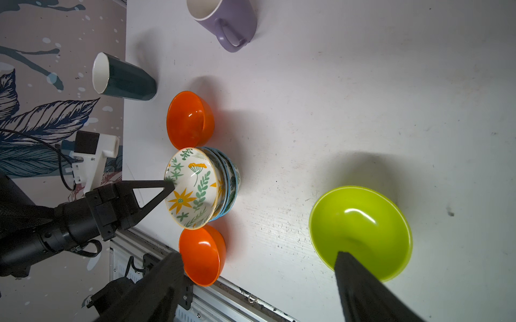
| lateral gap from the fingertips to the lime green bowl located at (359, 224) | 14.2 cm to the right. |
| L/R offset from the fingertips to the leaf-printed white bowl located at (192, 202) | 11.7 cm to the left. |
| the orange bowl located at (190, 122) left or right of hand | Left. |
| forward gripper travel left to the lime green bowl located at (359, 224) | 13.0 cm. |
| fingertip approach distance the leaf-printed white bowl located at (192, 202) | 18.8 cm. |
